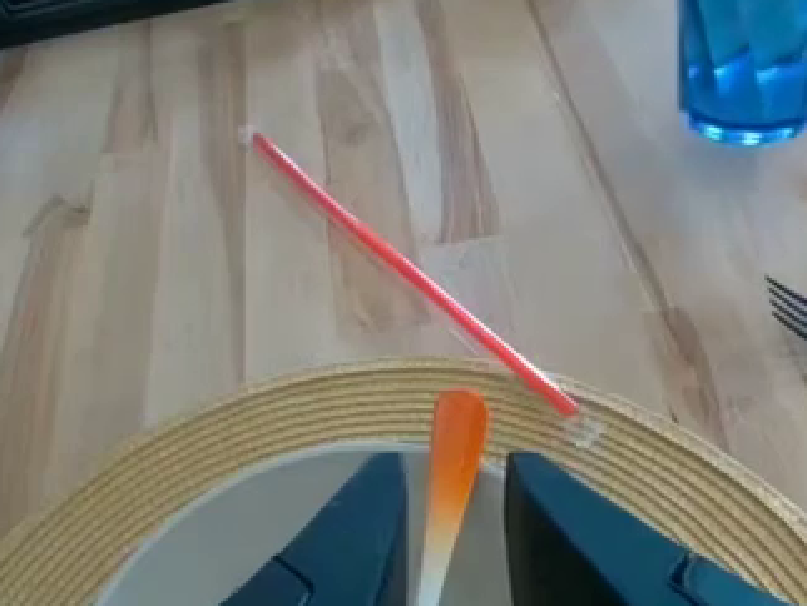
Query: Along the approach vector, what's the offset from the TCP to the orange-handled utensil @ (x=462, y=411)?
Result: 13.0cm
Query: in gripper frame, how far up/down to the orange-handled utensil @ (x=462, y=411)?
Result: down: 4.6cm
